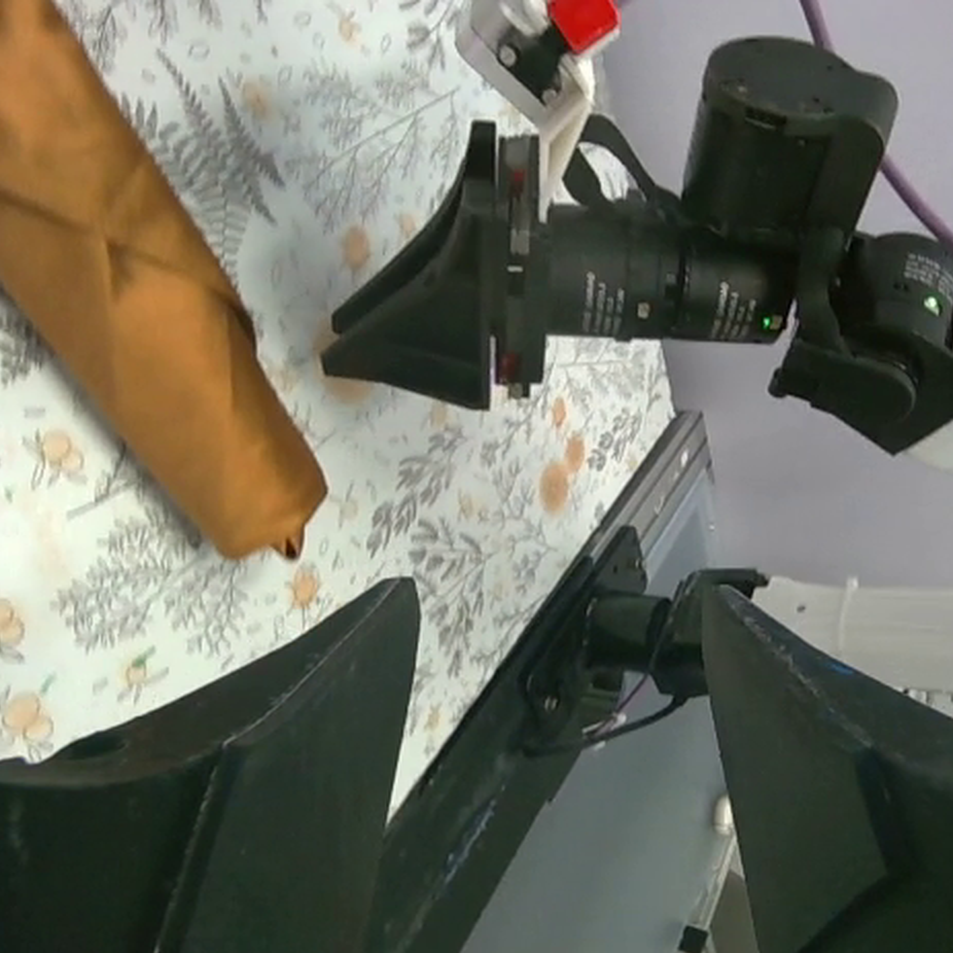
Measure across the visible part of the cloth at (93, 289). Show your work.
Real size ≈ 6.4 cm
Edges: (36, 326), (194, 225)
Size in pixels = sqrt((194 - 36)^2 + (326 - 225)^2) = 188 px
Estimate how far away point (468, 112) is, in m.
0.49
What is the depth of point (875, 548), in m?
0.83
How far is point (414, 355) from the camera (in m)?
0.36
